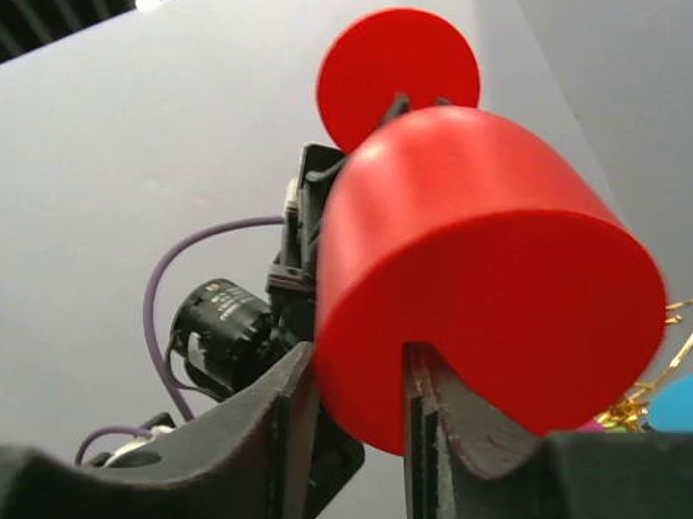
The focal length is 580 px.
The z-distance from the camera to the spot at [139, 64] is 834 millimeters.
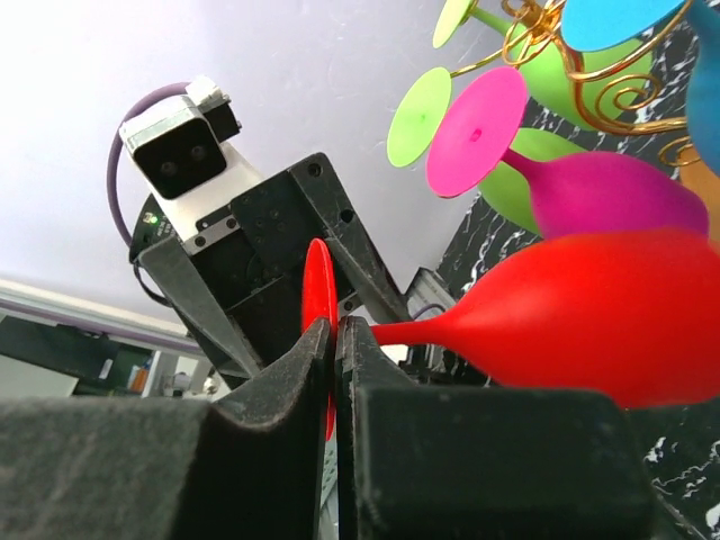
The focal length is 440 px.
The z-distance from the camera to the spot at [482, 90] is 247 millimeters.
